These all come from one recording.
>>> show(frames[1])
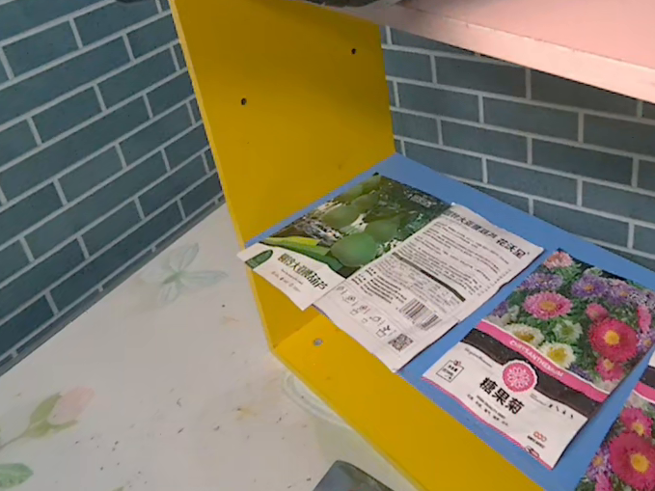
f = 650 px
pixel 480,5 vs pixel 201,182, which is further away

Farther: pixel 201,182

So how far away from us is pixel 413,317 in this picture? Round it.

Close to 53 cm.

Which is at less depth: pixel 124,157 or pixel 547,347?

Should be pixel 547,347.

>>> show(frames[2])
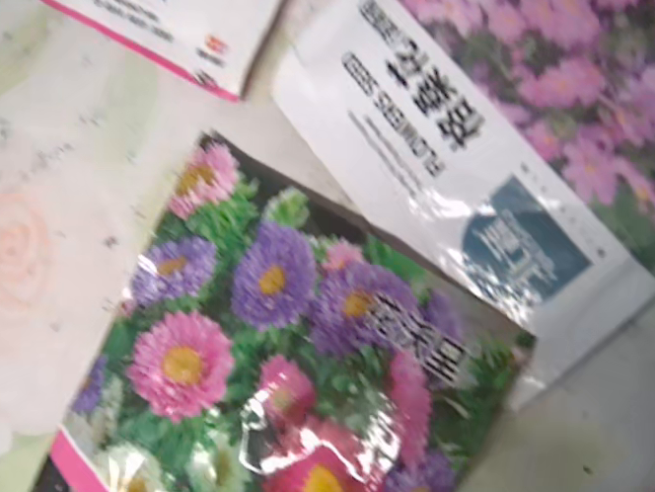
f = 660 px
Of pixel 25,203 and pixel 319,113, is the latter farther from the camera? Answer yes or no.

No

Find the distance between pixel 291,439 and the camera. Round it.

The depth is 18 cm.

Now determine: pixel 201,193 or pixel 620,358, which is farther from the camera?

That would be pixel 201,193.

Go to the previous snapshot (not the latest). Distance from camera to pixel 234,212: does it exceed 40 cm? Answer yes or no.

Yes

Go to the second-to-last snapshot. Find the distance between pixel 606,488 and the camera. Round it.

It's about 39 cm away.

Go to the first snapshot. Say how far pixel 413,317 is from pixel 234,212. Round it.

Roughly 21 cm in a straight line.

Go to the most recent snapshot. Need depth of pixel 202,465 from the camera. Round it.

I'd estimate 19 cm.

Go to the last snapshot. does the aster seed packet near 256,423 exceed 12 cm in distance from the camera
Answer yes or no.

Yes

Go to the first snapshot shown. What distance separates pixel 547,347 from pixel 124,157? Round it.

Straight line: 66 cm.

